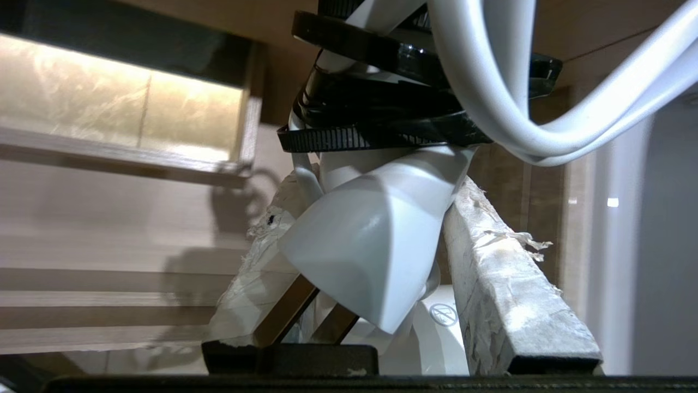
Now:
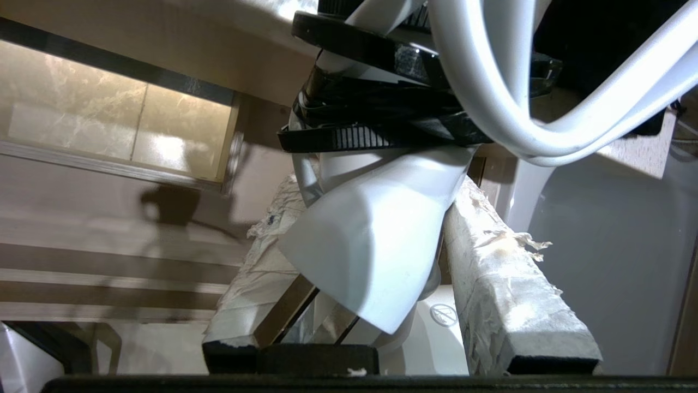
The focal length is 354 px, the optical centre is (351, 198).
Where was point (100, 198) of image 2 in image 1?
[94, 200]
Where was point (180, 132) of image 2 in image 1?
[188, 137]
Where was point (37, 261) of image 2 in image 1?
[15, 279]
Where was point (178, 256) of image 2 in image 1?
[193, 265]
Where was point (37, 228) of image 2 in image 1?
[18, 242]
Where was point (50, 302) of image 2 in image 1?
[22, 323]
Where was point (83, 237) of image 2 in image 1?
[76, 249]
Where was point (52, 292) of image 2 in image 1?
[26, 312]
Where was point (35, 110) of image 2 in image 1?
[25, 123]
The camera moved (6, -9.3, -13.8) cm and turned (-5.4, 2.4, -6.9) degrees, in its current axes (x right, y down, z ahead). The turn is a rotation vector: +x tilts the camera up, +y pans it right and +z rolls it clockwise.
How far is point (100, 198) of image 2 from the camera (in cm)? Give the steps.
Match in image 1: (94, 200)
Lens distortion: small
With the camera's turn undone = (94, 200) rotated by (5.4, -2.4, 6.9) degrees = (72, 133)
Disparity in y = 133 - 198 = -65 px
Pixels from centre = 133 - 198 = -65 px
Depth = (focal length × move down - pixels from centre × move ahead) / disparity = (354 × (-9.3) - (-65) × (-13.8)) / (-65) = (-3292.2 - 897) / (-65) = -4189.2 / (-65) = 64.4 cm
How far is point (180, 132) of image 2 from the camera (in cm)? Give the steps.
Match in image 1: (188, 137)
Lens distortion: small
With the camera's turn undone = (188, 137) rotated by (5.4, -2.4, 6.9) degrees = (177, 79)
Disparity in y = 79 - 132 = -53 px
Pixels from centre = 79 - 198 = -119 px
Depth = (focal length × move down - pixels from centre × move ahead) / disparity = (354 × (-9.3) - (-119) × (-13.8)) / (-53) = (-3292.2 - 1642.2) / (-53) = -4934.4 / (-53) = 93.1 cm
